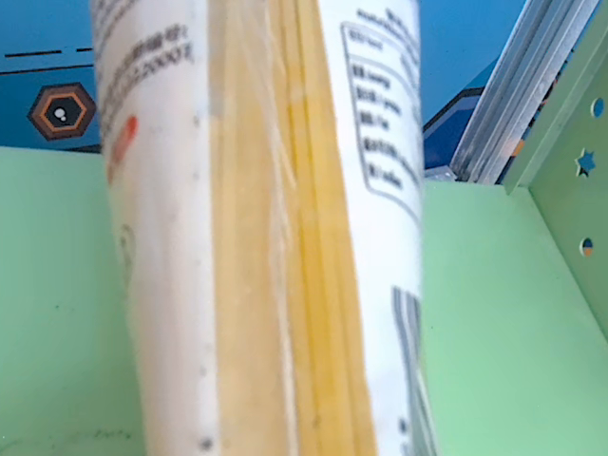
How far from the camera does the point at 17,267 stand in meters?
0.165

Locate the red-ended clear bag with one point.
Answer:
(274,244)

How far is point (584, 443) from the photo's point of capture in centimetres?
17.0

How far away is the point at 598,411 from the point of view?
0.179 metres

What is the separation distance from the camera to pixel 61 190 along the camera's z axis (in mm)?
187

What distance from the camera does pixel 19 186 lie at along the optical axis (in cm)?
18.4

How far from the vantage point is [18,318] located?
15.6 centimetres

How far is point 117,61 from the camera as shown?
0.102 m

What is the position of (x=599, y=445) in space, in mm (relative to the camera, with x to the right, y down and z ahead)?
(82, 57, 170)

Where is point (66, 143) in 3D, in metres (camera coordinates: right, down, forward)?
(-0.175, -0.055, 0.485)

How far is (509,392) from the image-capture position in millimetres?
176
